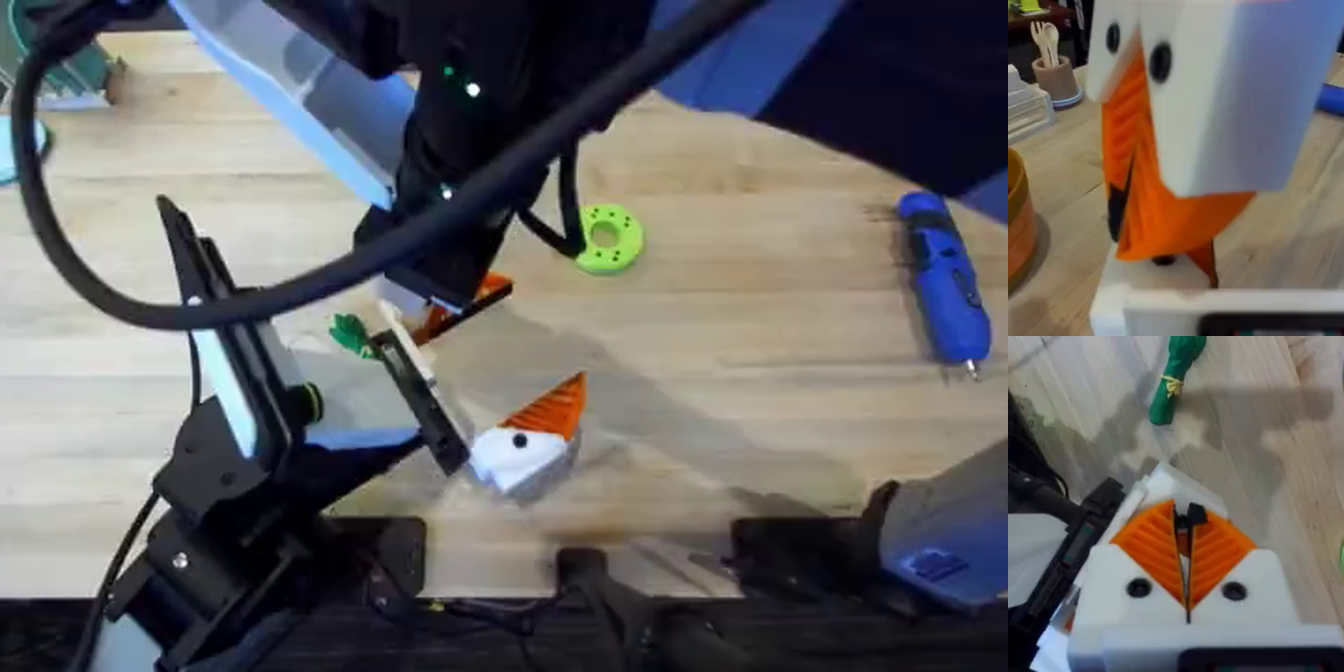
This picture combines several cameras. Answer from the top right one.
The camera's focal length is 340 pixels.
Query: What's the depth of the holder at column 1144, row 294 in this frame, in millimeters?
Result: 105 millimetres
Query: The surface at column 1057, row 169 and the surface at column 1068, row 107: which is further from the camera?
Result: the surface at column 1068, row 107
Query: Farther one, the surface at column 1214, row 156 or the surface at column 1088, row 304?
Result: the surface at column 1088, row 304
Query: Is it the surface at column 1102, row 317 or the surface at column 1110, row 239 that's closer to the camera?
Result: the surface at column 1102, row 317
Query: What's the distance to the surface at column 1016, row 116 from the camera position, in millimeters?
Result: 521 millimetres
